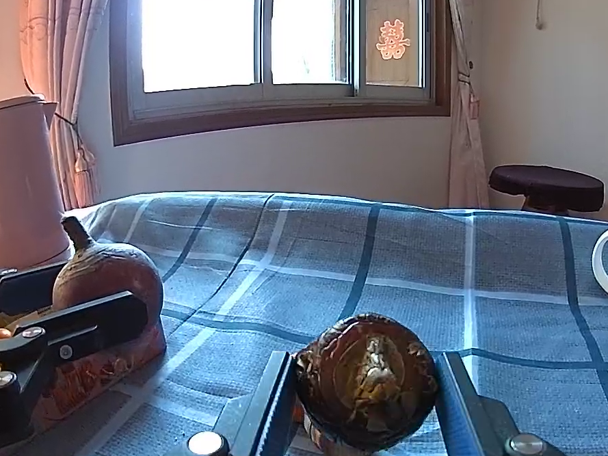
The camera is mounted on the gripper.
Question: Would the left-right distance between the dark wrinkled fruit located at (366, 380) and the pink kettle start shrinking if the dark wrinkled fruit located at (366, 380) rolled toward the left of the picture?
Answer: yes

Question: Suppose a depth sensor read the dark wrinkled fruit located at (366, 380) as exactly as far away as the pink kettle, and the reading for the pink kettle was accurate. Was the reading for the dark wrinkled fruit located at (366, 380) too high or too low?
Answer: too high

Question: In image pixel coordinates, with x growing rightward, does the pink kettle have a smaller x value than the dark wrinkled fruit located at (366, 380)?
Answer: yes

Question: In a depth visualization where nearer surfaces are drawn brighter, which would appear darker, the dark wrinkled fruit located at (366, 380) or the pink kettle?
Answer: the pink kettle

